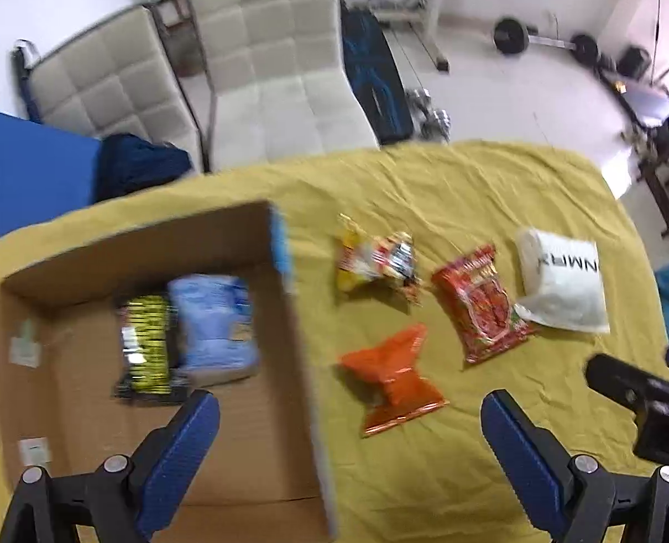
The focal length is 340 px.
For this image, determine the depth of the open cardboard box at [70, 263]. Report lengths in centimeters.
24.5
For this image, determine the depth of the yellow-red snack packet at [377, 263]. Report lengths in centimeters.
32.8
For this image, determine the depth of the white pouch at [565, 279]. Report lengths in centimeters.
30.9
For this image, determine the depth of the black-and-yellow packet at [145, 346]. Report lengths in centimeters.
28.7
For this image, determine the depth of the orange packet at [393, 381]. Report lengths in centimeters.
29.2
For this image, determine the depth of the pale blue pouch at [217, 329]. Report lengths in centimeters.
27.9
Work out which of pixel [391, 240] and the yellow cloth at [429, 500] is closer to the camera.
yellow cloth at [429, 500]
